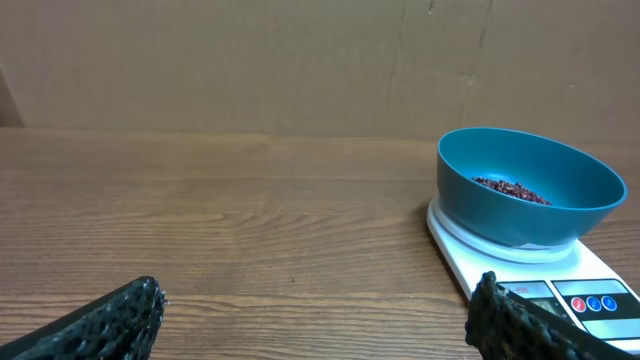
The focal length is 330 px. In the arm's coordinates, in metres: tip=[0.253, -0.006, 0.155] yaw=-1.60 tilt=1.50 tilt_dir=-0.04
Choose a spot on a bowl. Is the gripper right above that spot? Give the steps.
Bowl: at (529, 190)
Going straight down, the gripper lands: below the picture
Offset right in the picture ≈ 0.257 m
Offset up in the picture ≈ 0.264 m
Picture right, in the arm's axes = (cos(yaw), sin(yaw)) = (cos(-1.60), sin(-1.60)) = (-0.029, -1.000)
Picture up, in the arm's axes = (-sin(yaw), cos(yaw)) = (1.000, -0.029)
Move = offset right × picture right + offset up × picture up = 0.257 × (-0.029, -1.000) + 0.264 × (1.000, -0.029) = (0.257, -0.265) m
Target = tip + move = (0.253, -0.006) + (0.257, -0.265) = (0.510, -0.271) m
Length of the move = √(0.257² + (-0.265)²) = 0.369 m
Lined up (within 0.02 m)? 0.369 ≥ 0.02, so no
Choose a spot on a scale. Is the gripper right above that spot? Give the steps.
Scale: at (590, 296)
Going straight down, the gripper lands: below the picture
Offset right in the picture ≈ 0.249 m
Offset up in the picture ≈ 0.130 m
Picture right, in the arm's axes = (cos(yaw), sin(yaw)) = (cos(-1.60), sin(-1.60)) = (-0.029, -1.000)
Picture up, in the arm's axes = (-sin(yaw), cos(yaw)) = (1.000, -0.029)
Move = offset right × picture right + offset up × picture up = 0.249 × (-0.029, -1.000) + 0.130 × (1.000, -0.029) = (0.123, -0.253) m
Target = tip + move = (0.253, -0.006) + (0.123, -0.253) = (0.376, -0.259) m
Length of the move = √(0.123² + (-0.253)²) = 0.281 m
Lined up (within 0.02 m)? 0.281 ≥ 0.02, so no
